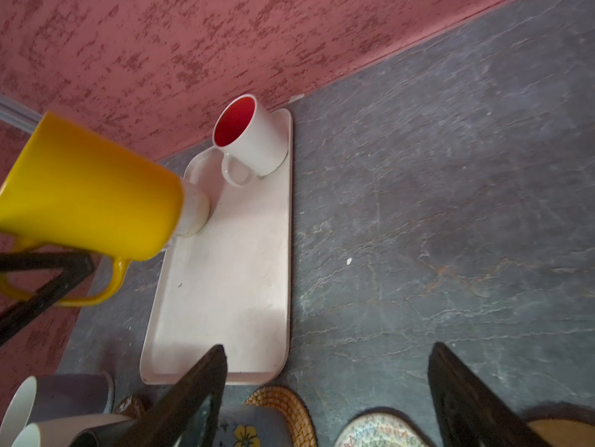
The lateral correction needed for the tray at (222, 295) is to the left.
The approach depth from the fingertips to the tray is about 8.3 inches.
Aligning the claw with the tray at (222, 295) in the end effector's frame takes 5.5 inches to the left and 6.5 inches down.
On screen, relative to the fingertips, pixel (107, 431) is lower.
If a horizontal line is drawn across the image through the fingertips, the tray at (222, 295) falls above it.
